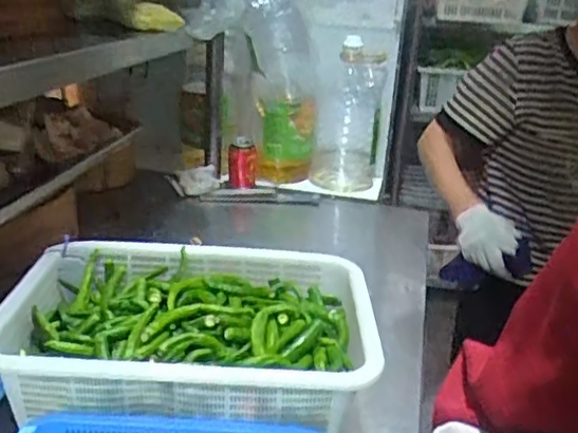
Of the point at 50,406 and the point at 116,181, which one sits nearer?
the point at 50,406

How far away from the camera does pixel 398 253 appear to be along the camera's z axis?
5.430 ft

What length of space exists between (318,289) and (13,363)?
41.7 centimetres

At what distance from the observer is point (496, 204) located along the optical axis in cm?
121.6

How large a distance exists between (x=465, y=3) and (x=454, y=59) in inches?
16.20

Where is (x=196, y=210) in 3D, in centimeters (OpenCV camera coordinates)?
(-22.2, -1.4, 157.1)

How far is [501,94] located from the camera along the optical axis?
1.293 m

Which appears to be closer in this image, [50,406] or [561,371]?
[561,371]

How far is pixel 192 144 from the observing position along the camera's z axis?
1.774 m

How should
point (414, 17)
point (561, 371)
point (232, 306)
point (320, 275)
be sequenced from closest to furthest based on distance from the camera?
point (561, 371), point (232, 306), point (320, 275), point (414, 17)

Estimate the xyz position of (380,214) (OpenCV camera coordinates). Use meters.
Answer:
(0.228, -0.004, 1.637)

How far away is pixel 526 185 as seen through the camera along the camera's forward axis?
118.2 centimetres

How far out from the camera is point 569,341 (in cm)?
32.2

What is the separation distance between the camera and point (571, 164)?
1.146 metres

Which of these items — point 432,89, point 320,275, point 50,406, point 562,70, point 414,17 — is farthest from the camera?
point 432,89

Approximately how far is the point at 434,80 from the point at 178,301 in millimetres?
1852

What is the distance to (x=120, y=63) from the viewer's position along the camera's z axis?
1.056 meters

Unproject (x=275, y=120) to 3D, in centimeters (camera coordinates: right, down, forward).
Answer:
(-3.3, -22.6, 156.1)

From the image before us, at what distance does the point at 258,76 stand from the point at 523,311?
3.852 ft

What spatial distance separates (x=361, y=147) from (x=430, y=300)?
21.06 inches

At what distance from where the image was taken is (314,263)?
3.016ft

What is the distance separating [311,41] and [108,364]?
0.960 meters

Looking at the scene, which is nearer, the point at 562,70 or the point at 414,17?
the point at 562,70
